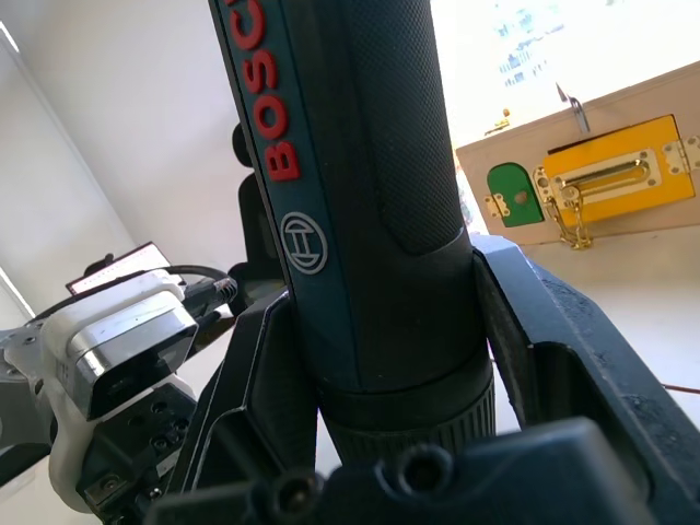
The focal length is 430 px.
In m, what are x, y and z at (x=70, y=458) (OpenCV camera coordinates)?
(-0.108, 0.077, 0.162)

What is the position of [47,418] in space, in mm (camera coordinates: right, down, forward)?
(-113, 59, 157)

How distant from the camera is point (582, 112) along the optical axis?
14.39 inches

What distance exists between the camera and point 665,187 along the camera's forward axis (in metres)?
0.359

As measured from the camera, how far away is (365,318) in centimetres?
7.1

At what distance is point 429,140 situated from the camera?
0.067m

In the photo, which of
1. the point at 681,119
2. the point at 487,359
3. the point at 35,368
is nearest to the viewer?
the point at 487,359

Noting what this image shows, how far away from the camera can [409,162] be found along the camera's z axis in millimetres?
66

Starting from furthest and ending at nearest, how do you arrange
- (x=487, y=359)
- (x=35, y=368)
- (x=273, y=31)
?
(x=35, y=368), (x=487, y=359), (x=273, y=31)

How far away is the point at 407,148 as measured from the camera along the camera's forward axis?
0.065 metres

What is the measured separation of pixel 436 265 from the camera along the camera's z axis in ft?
0.233

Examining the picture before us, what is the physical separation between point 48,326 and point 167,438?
77 millimetres

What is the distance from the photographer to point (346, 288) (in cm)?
6.9

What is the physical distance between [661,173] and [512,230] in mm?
149

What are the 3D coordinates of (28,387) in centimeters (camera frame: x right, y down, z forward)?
(-11.5, 4.6, 15.0)

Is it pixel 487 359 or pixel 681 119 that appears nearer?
pixel 487 359

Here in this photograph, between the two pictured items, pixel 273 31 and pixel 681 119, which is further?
pixel 681 119

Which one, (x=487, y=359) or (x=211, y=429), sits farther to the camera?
(x=487, y=359)

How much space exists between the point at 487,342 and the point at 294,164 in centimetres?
5.0

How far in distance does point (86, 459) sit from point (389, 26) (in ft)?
0.621

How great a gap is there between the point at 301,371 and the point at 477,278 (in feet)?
0.124

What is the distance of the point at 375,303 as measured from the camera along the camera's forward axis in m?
0.070

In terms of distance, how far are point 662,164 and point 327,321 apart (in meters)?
0.393
